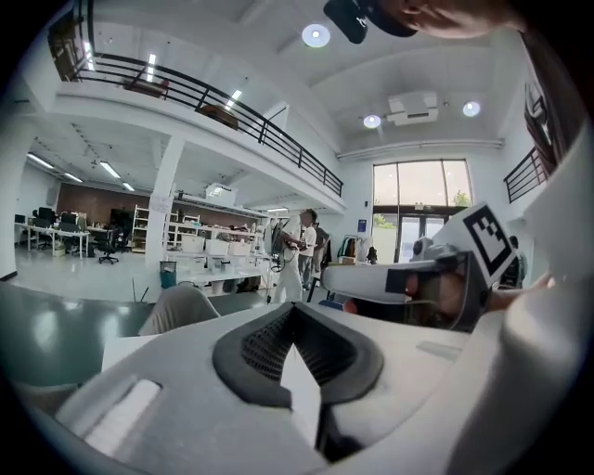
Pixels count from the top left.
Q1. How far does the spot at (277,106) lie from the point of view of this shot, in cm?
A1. Around 357.7 cm

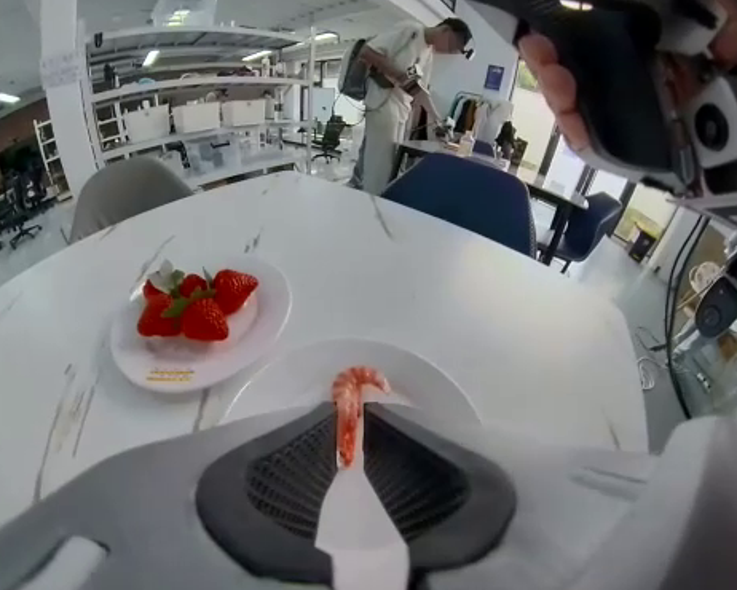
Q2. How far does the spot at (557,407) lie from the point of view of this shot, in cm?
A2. Around 15.6 cm

